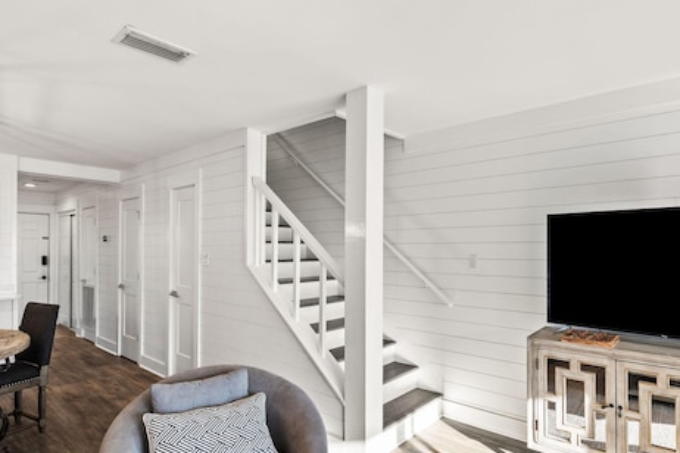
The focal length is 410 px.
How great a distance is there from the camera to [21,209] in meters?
7.22

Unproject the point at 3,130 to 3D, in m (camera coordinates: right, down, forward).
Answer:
(-2.94, -0.83, 3.76)

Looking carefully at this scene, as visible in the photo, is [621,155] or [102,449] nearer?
[102,449]

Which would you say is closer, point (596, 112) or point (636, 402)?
point (636, 402)

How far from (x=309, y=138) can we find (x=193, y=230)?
1.57m

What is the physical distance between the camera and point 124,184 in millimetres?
5546

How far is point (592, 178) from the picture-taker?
281cm

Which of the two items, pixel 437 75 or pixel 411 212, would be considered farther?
pixel 411 212

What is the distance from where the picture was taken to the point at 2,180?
15.1 feet

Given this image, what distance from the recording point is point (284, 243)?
14.7 feet

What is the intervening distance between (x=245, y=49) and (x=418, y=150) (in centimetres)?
195

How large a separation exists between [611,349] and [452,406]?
1.53 m

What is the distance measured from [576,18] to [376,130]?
1.25 m

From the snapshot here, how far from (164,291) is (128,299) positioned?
0.99m

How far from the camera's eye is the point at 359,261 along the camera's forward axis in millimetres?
2716

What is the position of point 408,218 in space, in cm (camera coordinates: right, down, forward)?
(64, -7, 381)

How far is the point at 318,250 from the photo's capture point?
3073 millimetres

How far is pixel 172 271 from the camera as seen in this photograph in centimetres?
463

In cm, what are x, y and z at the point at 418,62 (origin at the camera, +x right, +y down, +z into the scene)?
(45, -92, 235)

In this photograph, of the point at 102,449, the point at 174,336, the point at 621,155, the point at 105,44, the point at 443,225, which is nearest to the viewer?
the point at 102,449

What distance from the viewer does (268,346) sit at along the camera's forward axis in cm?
344

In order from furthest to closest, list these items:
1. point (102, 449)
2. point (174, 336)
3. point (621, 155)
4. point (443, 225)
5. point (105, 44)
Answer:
point (174, 336) > point (443, 225) > point (621, 155) > point (105, 44) > point (102, 449)

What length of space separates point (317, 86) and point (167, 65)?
2.91ft
